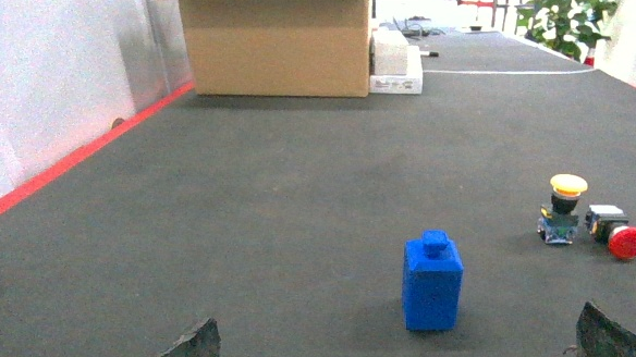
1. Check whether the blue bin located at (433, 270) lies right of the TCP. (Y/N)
Y
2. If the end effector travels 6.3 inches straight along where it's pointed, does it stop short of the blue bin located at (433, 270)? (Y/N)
Y
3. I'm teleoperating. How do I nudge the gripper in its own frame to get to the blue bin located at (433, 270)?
right: 2.2 inches, then down: 5.7 inches, then forward: 9.0 inches
